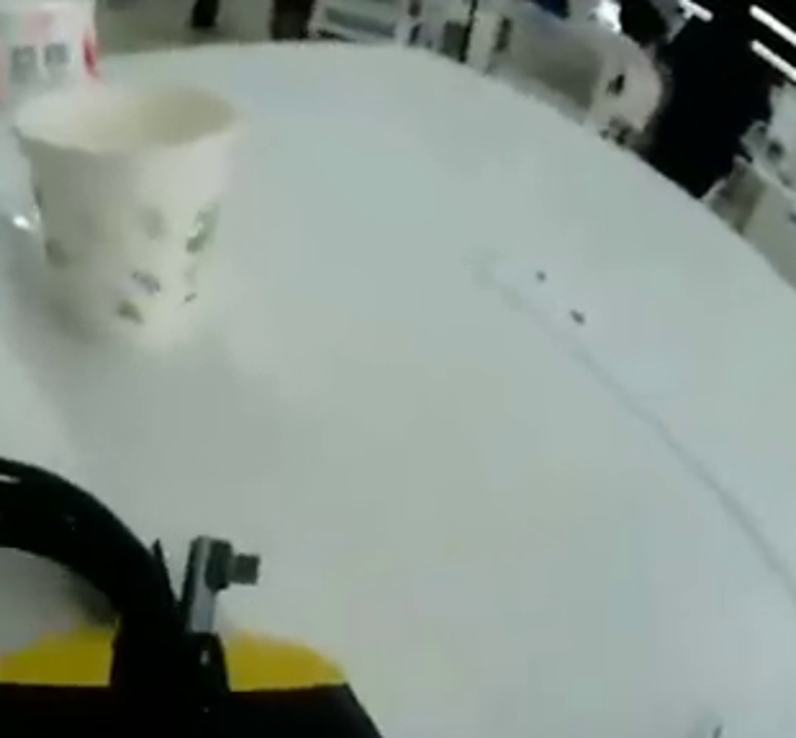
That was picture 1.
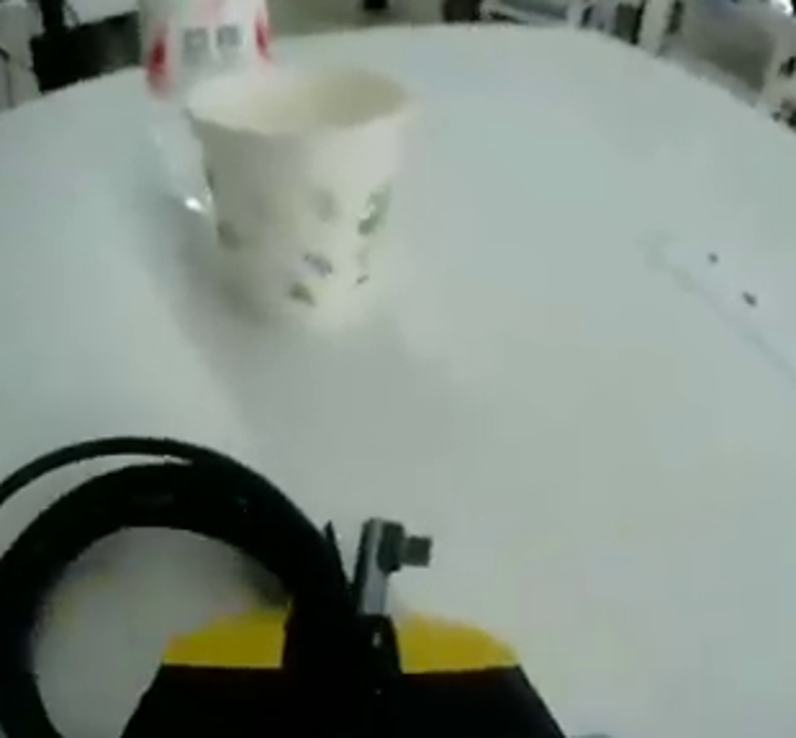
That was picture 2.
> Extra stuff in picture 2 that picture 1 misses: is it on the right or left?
left
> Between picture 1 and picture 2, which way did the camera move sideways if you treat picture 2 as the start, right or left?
right
